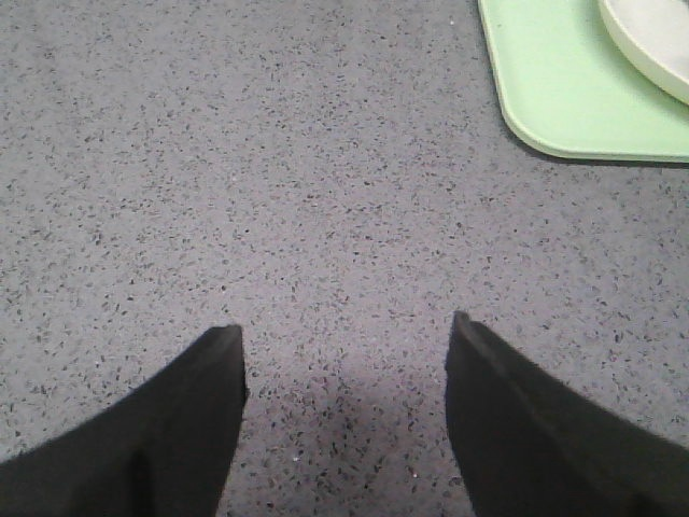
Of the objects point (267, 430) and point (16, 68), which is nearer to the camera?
point (267, 430)

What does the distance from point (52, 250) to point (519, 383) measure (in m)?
0.23

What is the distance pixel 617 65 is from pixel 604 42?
0.02 meters

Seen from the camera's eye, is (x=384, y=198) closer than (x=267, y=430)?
No

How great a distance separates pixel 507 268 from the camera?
0.857ft

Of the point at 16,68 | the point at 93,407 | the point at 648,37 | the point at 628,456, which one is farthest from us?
the point at 648,37

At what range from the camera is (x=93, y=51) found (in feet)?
1.03

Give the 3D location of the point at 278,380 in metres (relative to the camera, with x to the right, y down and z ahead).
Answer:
(-0.028, 0.062, 0.223)

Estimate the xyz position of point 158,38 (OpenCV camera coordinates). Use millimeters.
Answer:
(-114, -120, 325)

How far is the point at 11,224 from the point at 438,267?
0.671ft

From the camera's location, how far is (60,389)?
21.5 centimetres

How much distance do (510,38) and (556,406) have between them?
0.32 m

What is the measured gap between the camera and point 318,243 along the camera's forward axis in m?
0.26

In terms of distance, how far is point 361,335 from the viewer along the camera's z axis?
0.776 feet

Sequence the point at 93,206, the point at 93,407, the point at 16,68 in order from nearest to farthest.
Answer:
the point at 93,407, the point at 93,206, the point at 16,68

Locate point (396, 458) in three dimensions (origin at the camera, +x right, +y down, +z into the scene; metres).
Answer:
(0.020, 0.089, 0.211)

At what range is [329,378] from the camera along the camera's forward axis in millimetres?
225

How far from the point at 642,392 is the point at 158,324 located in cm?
21.4

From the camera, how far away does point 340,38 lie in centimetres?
33.9

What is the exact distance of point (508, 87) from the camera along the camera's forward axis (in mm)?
315

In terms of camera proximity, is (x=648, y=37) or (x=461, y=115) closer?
(x=461, y=115)

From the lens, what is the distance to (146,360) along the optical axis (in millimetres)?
223
